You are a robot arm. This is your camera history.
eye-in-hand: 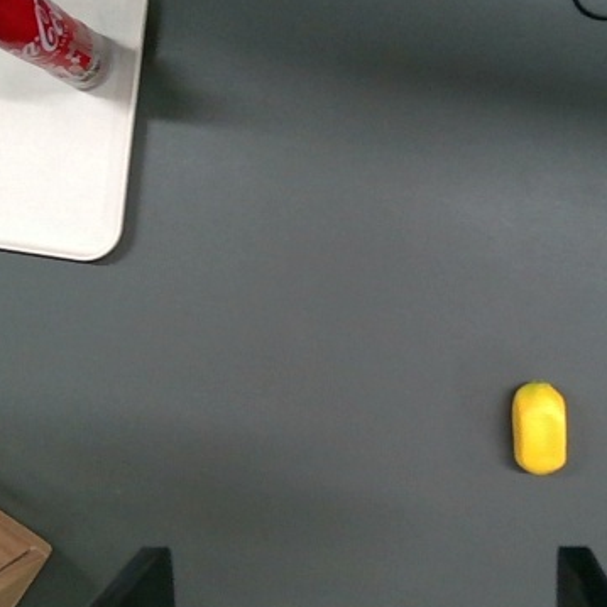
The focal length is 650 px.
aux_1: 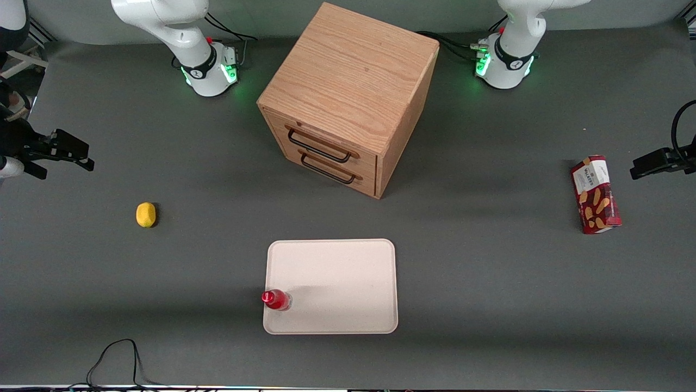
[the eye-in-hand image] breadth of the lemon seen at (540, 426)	45 mm
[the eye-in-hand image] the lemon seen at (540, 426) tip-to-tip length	80 mm
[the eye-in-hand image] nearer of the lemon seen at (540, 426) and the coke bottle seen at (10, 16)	The coke bottle
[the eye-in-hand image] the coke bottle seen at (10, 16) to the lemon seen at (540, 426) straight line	498 mm
